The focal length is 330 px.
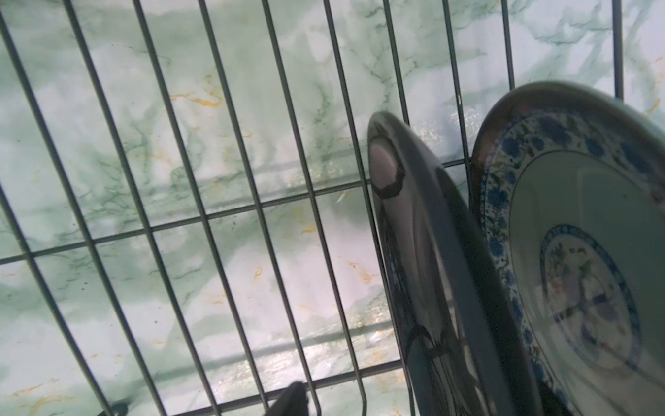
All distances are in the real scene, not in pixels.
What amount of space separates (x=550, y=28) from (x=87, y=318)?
0.297m

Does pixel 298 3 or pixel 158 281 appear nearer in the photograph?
pixel 298 3

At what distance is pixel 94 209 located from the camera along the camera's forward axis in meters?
0.206

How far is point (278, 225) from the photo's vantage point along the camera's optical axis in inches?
7.74

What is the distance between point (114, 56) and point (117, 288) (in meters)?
0.113

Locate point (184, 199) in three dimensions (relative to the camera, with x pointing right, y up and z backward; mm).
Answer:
(-76, 4, -200)

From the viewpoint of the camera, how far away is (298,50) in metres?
0.178

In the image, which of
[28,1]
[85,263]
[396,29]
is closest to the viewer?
[396,29]

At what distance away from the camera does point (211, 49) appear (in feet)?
0.601

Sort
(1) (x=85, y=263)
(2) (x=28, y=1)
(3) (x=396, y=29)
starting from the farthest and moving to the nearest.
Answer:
(1) (x=85, y=263)
(2) (x=28, y=1)
(3) (x=396, y=29)

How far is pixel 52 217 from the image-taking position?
210mm

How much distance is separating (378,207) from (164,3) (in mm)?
139

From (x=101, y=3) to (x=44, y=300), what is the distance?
0.485 ft

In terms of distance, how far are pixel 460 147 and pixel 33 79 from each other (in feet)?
0.702

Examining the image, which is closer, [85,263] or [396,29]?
[396,29]

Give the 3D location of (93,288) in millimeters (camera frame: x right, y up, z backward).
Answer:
(-126, -41, -215)

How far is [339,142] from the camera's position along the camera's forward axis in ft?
0.604

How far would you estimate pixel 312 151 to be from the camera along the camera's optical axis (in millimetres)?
187

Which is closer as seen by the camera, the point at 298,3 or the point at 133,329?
the point at 298,3

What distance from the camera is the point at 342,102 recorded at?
18.0cm

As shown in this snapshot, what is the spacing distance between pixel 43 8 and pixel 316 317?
7.59 inches

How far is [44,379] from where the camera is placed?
0.229 metres

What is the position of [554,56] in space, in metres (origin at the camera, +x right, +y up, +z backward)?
(0.123, 0.079, -0.162)
